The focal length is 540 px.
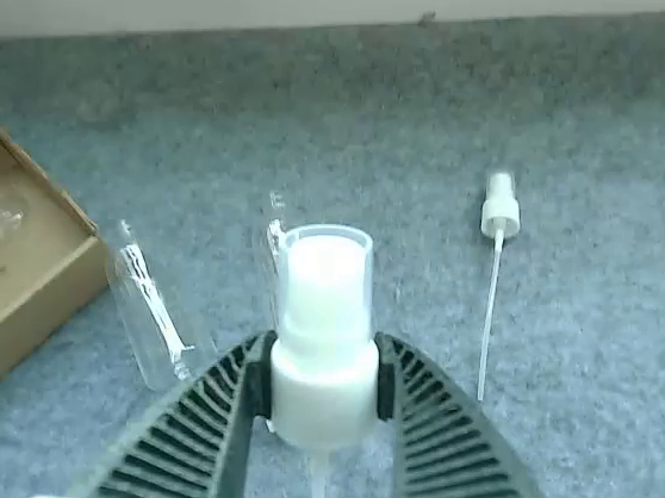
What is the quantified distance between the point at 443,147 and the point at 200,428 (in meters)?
0.311

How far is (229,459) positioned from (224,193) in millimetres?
299

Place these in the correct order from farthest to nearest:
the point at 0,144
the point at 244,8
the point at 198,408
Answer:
the point at 244,8 > the point at 0,144 > the point at 198,408

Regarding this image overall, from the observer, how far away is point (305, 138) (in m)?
0.391

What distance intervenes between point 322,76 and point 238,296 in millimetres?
190

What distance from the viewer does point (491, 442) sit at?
0.091m

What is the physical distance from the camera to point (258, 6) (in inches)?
17.04

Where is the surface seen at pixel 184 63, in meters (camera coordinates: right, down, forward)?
(-0.122, -0.153, 0.444)

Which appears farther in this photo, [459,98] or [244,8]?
[244,8]

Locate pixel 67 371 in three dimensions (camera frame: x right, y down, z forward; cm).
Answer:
(-15.9, 7.3, 32.4)

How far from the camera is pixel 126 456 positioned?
3.41 inches

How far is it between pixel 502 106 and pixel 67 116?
1.102ft

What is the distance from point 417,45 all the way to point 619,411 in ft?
0.959

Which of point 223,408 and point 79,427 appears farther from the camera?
point 79,427

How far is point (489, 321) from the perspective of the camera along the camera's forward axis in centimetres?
29.6

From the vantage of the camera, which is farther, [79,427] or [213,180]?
[213,180]

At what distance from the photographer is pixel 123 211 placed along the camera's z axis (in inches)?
14.89

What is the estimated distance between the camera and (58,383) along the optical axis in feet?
1.052

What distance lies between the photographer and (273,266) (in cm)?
34.2

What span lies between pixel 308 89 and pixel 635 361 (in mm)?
285

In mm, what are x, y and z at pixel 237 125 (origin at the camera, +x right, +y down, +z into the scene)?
(-71, -93, 404)

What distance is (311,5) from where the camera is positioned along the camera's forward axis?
427 mm

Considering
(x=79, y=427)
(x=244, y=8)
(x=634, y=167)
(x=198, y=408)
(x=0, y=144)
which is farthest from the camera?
(x=244, y=8)
